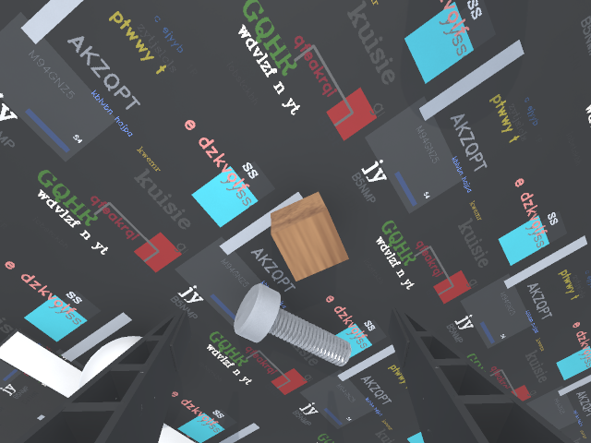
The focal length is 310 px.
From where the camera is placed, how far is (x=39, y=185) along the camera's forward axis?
0.649 feet

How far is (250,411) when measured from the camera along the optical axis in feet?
0.947

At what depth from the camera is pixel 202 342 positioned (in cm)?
25.5

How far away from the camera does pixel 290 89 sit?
0.188m

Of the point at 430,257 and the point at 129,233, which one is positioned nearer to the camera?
the point at 129,233

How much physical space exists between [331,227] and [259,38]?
0.379ft

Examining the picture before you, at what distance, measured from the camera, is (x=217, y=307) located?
0.243 m

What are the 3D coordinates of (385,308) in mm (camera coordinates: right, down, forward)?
(74, 71, 257)

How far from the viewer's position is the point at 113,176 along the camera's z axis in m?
0.199

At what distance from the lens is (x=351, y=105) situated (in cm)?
19.5

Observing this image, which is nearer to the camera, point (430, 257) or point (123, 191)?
point (123, 191)

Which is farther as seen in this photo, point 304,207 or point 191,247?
point 191,247

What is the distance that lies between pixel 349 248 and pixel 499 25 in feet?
0.541

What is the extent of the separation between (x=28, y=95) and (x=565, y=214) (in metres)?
0.367

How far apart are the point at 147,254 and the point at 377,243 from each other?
16.6 centimetres

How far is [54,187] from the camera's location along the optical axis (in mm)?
199

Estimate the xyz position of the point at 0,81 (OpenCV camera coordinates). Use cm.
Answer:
(-16.5, -7.8, 17.5)
